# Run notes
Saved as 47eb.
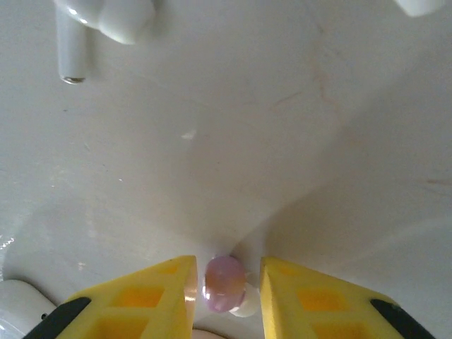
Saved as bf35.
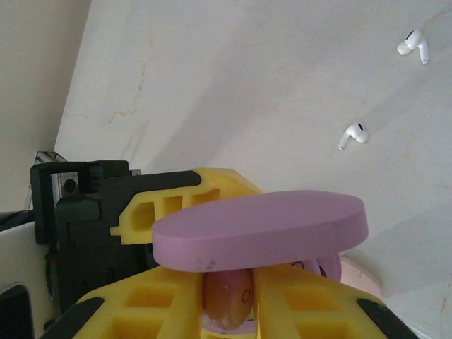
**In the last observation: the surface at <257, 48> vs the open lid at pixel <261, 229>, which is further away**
The surface at <257, 48>.

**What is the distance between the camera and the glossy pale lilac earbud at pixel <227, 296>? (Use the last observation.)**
7.8 cm.

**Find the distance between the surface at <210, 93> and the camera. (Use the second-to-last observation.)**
7.0 cm.

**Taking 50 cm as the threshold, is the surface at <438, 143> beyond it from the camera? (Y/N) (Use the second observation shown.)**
N.

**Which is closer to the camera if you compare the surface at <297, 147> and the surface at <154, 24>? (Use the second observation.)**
The surface at <297, 147>.

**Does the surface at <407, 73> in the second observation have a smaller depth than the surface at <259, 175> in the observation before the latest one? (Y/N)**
N.

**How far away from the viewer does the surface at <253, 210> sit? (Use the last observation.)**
7.8 cm.

